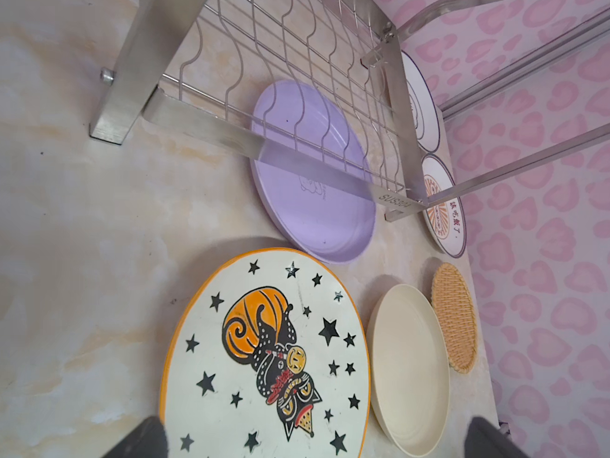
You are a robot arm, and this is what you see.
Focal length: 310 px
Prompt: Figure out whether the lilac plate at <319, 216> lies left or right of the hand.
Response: right

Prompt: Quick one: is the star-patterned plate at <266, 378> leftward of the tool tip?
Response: Yes.

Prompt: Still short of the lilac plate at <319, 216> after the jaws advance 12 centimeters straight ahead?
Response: Yes.

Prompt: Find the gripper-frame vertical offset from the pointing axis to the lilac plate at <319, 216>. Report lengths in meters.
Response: down by 0.038

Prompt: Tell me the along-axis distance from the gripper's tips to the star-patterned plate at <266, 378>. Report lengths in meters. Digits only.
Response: 0.132

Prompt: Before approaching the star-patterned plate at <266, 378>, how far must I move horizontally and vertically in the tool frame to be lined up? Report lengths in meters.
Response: left by 0.036, then down by 0.116

